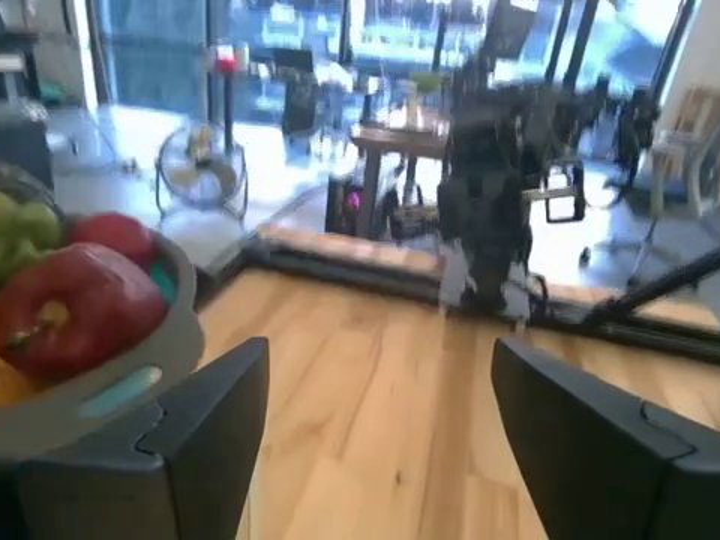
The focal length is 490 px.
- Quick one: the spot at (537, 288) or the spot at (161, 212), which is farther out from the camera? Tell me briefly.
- The spot at (161, 212) is the farther one.
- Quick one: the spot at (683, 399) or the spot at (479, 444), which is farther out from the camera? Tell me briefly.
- The spot at (683, 399) is the farther one.
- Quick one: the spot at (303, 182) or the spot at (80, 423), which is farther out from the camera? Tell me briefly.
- The spot at (303, 182) is the farther one.
